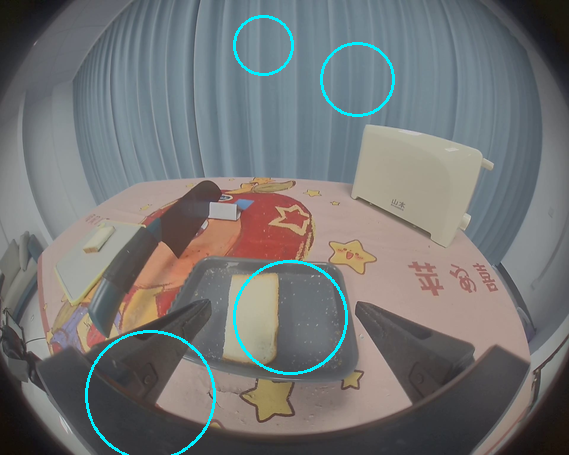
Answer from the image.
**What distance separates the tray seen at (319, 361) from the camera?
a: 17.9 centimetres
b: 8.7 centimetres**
b

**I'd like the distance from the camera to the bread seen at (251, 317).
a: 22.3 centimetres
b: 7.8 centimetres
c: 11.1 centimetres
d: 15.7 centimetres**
c

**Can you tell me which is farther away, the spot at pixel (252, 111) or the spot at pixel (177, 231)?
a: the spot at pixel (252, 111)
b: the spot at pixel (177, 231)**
a

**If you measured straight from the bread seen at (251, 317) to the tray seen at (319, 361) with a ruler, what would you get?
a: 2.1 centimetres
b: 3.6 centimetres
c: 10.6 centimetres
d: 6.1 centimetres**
d

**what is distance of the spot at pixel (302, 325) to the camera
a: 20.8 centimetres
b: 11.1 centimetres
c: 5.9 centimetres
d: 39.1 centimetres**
b

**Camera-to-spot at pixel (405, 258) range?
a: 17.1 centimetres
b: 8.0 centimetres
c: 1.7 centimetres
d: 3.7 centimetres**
a

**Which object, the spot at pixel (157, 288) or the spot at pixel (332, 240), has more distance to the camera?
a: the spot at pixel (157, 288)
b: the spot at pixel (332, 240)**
b

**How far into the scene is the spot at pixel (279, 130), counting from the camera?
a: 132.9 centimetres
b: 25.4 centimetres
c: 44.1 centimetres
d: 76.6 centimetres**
d

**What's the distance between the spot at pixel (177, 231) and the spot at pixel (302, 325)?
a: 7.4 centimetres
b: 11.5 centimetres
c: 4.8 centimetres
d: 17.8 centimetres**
d

